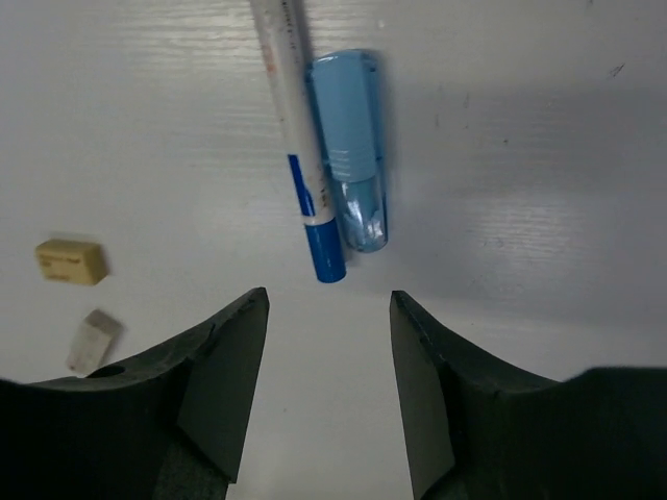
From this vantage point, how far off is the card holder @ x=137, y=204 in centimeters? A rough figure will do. I can't spot any card holder.
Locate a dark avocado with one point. I don't see the dark avocado anywhere in the frame.
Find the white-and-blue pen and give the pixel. x=294, y=135
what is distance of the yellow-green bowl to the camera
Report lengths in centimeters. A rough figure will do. There isn't a yellow-green bowl in this view.
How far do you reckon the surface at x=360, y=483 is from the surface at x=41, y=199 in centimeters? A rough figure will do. My estimate is 28 centimetres.
